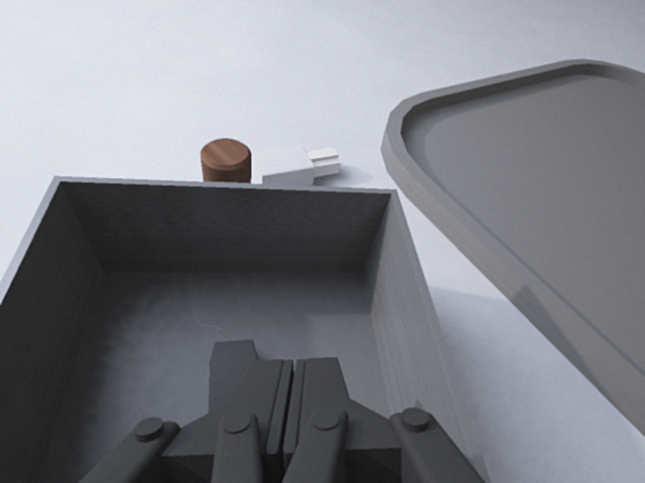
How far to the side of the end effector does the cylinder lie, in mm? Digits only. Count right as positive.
-28

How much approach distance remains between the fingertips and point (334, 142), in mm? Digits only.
138

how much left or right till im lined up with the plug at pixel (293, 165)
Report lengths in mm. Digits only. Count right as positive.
-8

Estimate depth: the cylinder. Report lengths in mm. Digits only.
135

